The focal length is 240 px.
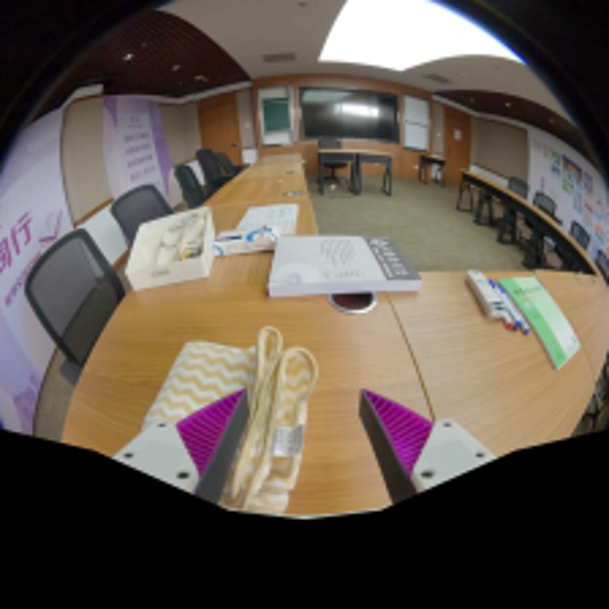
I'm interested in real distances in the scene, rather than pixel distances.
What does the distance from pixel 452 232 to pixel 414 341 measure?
9.642 feet

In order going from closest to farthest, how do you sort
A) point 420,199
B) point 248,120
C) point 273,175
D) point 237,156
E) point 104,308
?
1. point 104,308
2. point 273,175
3. point 420,199
4. point 248,120
5. point 237,156

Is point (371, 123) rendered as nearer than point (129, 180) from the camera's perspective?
No

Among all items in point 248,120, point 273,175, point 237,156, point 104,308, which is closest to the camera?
point 104,308

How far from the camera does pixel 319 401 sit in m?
0.271

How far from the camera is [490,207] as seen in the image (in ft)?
8.639

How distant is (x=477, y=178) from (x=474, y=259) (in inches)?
69.51

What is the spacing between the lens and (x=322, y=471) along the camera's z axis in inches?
8.00

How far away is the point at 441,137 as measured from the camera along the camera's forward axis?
416.8 cm

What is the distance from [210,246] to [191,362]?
1.183 ft

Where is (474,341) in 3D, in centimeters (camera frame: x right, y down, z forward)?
(28.0, 6.2, 31.5)

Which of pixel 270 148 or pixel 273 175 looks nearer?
pixel 273 175

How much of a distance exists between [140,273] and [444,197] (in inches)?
203.57

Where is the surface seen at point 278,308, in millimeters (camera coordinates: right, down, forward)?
(-44, 8, 403)

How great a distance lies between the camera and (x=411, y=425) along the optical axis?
97 millimetres

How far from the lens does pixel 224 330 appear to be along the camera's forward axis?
0.369m

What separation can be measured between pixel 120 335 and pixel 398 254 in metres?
0.608

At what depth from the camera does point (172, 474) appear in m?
0.057

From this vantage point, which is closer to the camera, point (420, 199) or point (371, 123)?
point (420, 199)

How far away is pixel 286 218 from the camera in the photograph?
69.8 cm

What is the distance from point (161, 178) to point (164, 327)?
14.162 feet

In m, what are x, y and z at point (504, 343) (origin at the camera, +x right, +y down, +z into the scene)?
(0.351, 0.071, 0.299)

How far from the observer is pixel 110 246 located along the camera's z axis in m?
2.050
